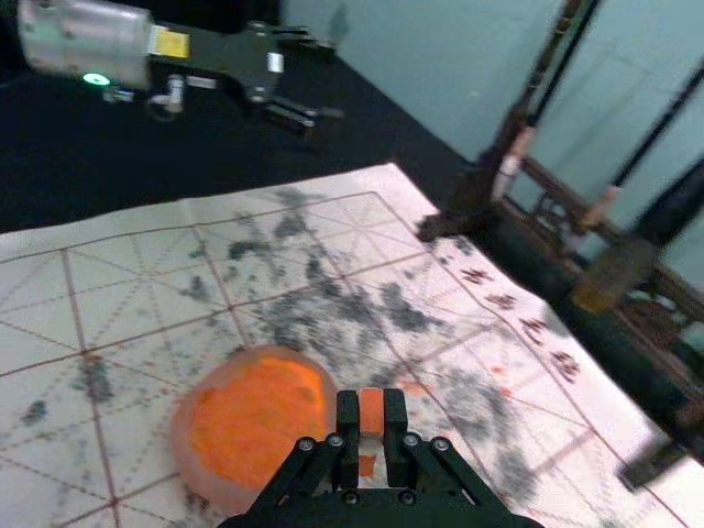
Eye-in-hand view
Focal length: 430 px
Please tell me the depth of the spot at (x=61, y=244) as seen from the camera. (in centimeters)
34.0 cm
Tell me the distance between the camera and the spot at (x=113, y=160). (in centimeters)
42.8 cm
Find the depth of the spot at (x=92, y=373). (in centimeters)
27.2 cm
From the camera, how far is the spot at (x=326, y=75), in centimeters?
68.1 cm
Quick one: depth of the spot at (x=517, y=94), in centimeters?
48.5 cm
